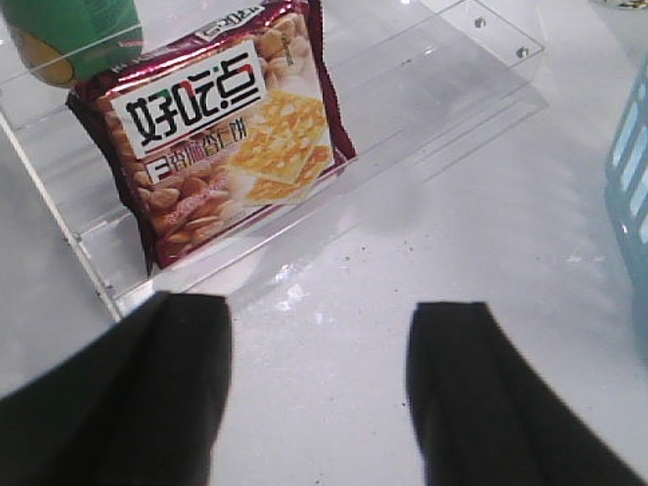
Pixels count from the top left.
depth to point (23, 194) = 43.4 cm.
point (414, 111) depth = 47.8 cm.
point (346, 51) camera range = 51.6 cm.
farther of point (289, 394) and point (455, 75) = Point (455, 75).
point (141, 190) range from camera = 34.4 cm.
